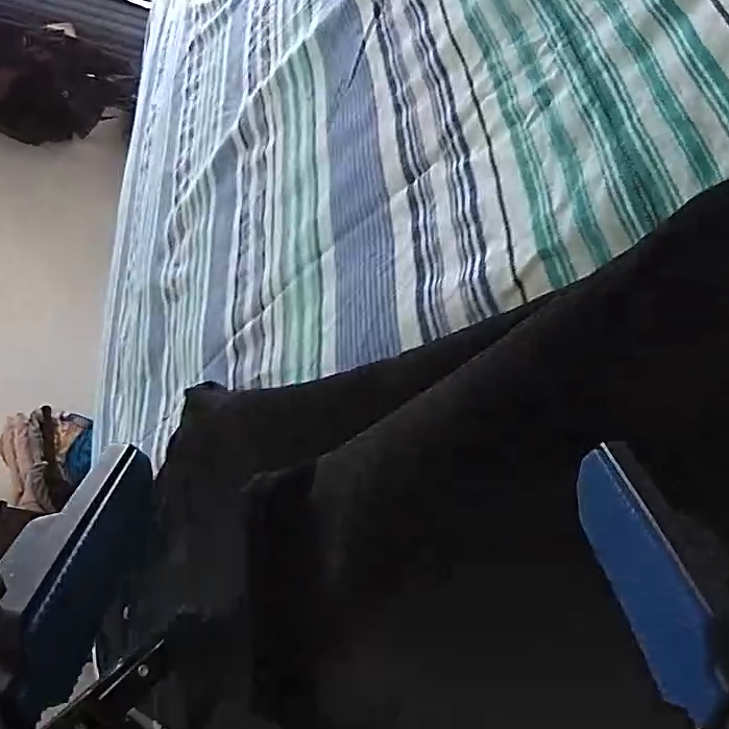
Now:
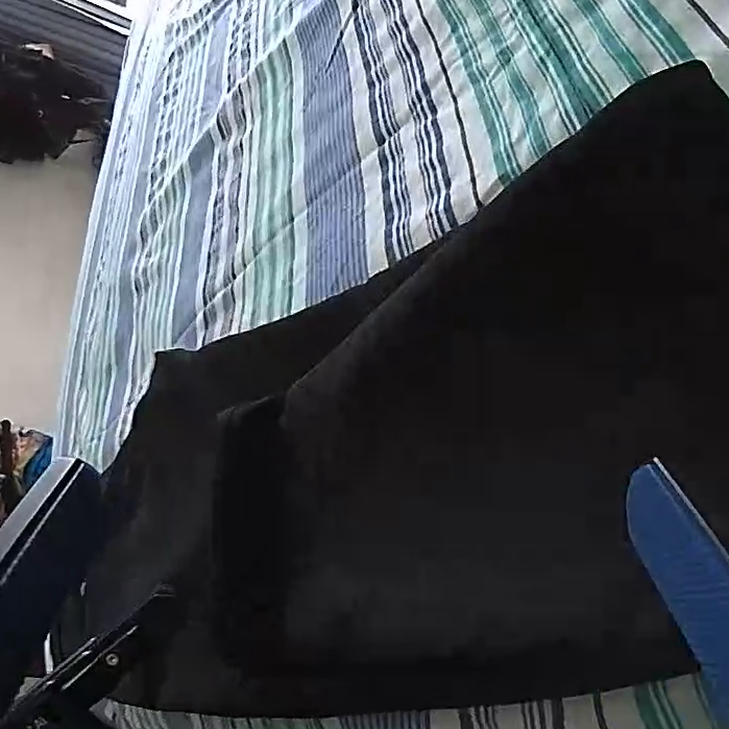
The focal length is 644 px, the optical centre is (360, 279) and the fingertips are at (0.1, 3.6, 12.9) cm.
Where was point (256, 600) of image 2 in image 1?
[289, 671]
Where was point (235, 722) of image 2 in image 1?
out of view
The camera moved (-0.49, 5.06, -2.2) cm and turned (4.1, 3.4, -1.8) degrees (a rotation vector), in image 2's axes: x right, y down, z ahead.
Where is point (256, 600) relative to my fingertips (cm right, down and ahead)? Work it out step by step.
In image 1: (289, 671)
Lens distortion: too large to triangulate
Depth by eye ≈ 24.3 cm
Right of the camera ≈ -4.3 cm
Down from the camera ≈ 13.5 cm
Offset = (right, down, depth) − fingertips = (-4.3, 13.5, 24.3) − (0.1, 3.6, 12.9) = (-4.4, 9.9, 11.4) cm
Between the fingers? no
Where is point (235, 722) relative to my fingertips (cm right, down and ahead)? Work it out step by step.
In image 1: out of view, so can't triangulate
Depth by eye ≈ 26.7 cm
Right of the camera ≈ -6.4 cm
Down from the camera ≈ 22.6 cm
Offset = (right, down, depth) − fingertips = (-6.4, 22.6, 26.7) − (0.1, 3.6, 12.9) = (-6.5, 19.0, 13.8) cm
Between the fingers? no
